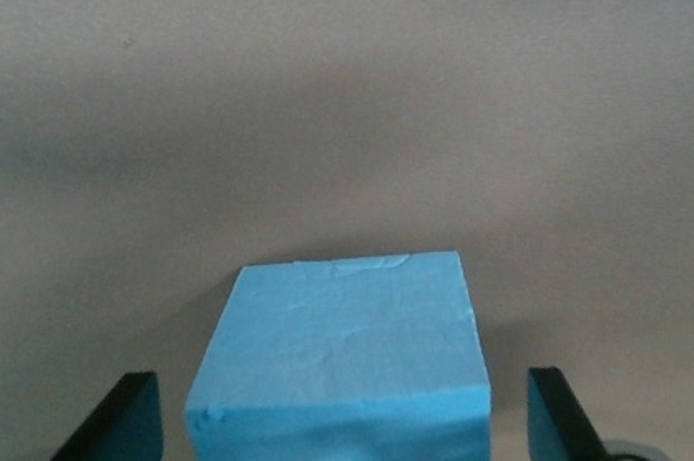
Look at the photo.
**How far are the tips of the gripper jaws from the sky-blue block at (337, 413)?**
44 millimetres

